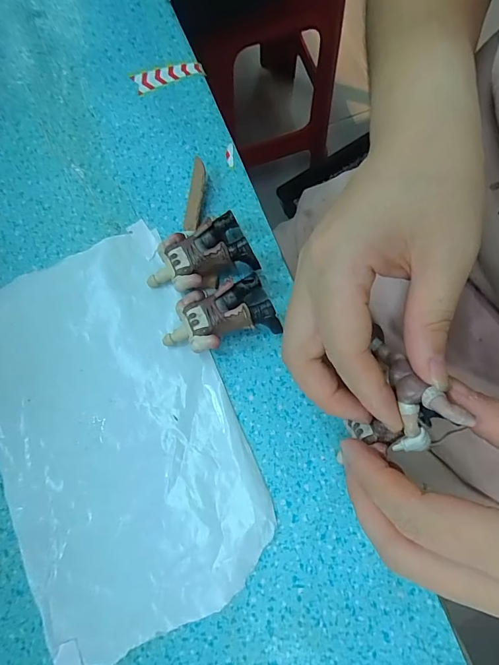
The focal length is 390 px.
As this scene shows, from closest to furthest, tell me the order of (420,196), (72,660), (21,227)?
(420,196) → (72,660) → (21,227)

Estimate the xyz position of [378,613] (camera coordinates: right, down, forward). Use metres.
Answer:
(0.061, 0.133, 0.184)

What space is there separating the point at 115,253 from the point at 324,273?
13.3 centimetres

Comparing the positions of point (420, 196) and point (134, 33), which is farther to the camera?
point (134, 33)

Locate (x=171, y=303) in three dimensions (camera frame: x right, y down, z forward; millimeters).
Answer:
(-43, -16, 218)

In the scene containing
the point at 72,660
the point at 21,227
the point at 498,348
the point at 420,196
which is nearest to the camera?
the point at 420,196

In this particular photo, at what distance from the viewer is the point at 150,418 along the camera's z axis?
20.3 cm

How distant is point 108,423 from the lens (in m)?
0.203

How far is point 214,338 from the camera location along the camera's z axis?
0.195 m

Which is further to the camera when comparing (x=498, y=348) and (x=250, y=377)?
(x=498, y=348)

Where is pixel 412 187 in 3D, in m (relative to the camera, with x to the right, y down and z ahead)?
(0.061, -0.054, 0.145)

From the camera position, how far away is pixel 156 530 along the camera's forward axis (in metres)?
0.190

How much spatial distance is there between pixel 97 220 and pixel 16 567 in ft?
0.609

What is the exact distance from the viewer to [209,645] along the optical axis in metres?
0.179

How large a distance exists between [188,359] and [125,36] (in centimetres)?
22.4

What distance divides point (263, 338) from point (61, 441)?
0.388ft

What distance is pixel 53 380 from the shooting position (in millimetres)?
206

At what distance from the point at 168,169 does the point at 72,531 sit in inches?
8.18

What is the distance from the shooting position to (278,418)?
0.207 meters

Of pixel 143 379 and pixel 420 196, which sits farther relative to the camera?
pixel 143 379

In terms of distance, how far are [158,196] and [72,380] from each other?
0.390 ft

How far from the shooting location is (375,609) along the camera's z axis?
7.26 inches

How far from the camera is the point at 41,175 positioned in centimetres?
23.6
